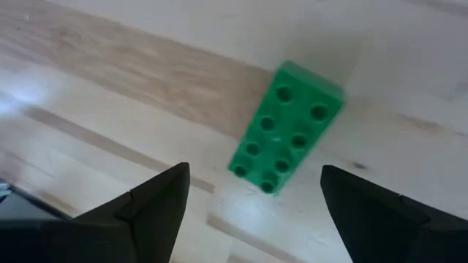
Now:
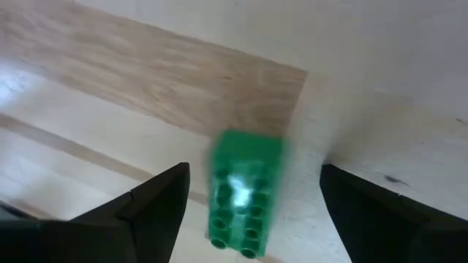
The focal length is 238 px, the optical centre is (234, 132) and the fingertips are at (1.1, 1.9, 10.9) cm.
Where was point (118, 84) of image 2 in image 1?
[143, 86]
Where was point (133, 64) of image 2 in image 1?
[158, 70]
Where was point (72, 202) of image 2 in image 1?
[91, 192]
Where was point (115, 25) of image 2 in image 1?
[148, 40]
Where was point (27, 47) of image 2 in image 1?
[76, 55]
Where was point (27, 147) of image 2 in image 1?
[59, 140]
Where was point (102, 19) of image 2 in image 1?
[139, 36]
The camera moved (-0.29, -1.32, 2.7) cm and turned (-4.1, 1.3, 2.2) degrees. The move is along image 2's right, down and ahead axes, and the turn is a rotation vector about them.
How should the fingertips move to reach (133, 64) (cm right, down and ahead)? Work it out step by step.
Match in image 1: (158, 70)
Lens distortion: small
Without the rotation = (158, 70) rotated by (4.1, -1.3, -2.2) degrees = (148, 54)
Disparity in x = 148 − 133 = 15 px
Pixels from centre = 148 − 234 = -86 px
Depth = (focal length × move right − pixels from centre × move ahead) ÷ disparity = (238 × (-0.29) − (-86) × 2.7) ÷ 15 = (-69.02 − (-232.2)) ÷ 15 = 163.18 ÷ 15 = 10.9 cm
Right of the camera = (x − centre x) × depth ÷ focal length = (133 − 234) × 10.9 ÷ 238 = -4.6 cm
Down from the camera = (y − centre y) × depth ÷ focal length = (64 − 132) × 10.9 ÷ 238 = -3.1 cm
From the fingertips = (right, down, depth) − fingertips = (-4.6, -3.1, 10.9) − (1.1, 1.9, 10.9) = (-5.7, -5.0, 0.0) cm
Between the fingers? no
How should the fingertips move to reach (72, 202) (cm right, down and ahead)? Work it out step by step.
Match in image 1: (91, 192)
Lens distortion: small
Without the rotation = (91, 192) rotated by (4.1, -1.3, -2.2) degrees = (88, 180)
Disparity in y = 180 − 202 = -22 px
Pixels from centre = 180 − 132 = 48 px
Depth = (focal length × move down − pixels from centre × move ahead) ÷ disparity = (238 × (-1.32) − 48 × 2.7) ÷ (-22) = (-314.16 − 129.6) ÷ (-22) = -443.76 ÷ (-22) = 20.2 cm
Right of the camera ≈ -13.9 cm
Down from the camera ≈ 6.0 cm
From the fingertips = (right, down, depth) − fingertips = (-13.9, 6.0, 20.2) − (1.1, 1.9, 10.9) = (-15.0, 4.1, 9.3) cm
Between the fingers? no
